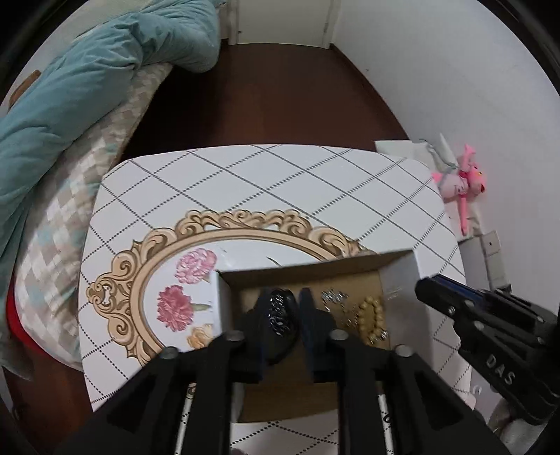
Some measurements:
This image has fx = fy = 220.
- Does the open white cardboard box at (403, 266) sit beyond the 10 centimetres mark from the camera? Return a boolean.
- true
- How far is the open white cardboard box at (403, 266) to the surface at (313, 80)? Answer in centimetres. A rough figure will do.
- 143 centimetres or so.
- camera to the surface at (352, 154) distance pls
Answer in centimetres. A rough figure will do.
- 30 centimetres or so.
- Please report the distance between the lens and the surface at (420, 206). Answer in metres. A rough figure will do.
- About 0.28 metres.
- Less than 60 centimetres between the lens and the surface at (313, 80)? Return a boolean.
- false
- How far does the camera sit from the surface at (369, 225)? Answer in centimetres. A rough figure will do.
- About 26 centimetres from the camera.
